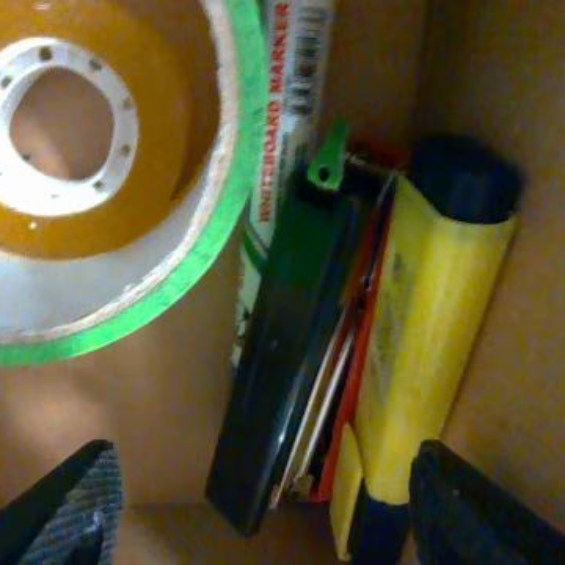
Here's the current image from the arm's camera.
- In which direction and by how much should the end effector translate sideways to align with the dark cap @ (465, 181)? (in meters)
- Approximately 0.032 meters to the right.
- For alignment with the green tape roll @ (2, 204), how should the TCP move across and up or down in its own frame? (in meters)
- To center the green tape roll @ (2, 204) on the tool axis, the gripper moves 0.057 meters to the left and 0.039 meters up.
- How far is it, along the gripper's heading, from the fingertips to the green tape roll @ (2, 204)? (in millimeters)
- It's 35 millimeters.
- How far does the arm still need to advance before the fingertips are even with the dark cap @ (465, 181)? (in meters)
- Still 0.009 meters.
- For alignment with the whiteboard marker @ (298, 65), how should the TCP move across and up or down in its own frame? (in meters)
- You'd move 0.007 meters to the right and 0.067 meters up.
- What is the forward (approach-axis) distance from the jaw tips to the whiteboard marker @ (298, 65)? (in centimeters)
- That'd be 4.2 centimeters.
